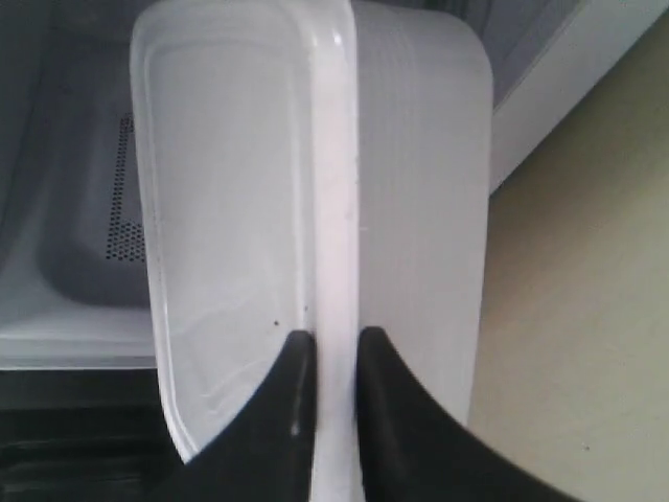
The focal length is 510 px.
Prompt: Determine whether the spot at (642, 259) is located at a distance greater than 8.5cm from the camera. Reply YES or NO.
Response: YES.

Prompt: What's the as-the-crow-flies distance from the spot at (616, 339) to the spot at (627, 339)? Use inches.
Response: That's roughly 0.2in.

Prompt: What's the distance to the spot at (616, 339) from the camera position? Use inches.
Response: 7.7in or so.

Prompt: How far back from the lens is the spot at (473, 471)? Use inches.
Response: Roughly 2.6in.

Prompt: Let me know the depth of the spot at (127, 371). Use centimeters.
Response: Around 28.3cm.

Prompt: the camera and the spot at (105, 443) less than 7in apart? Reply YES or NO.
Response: NO.

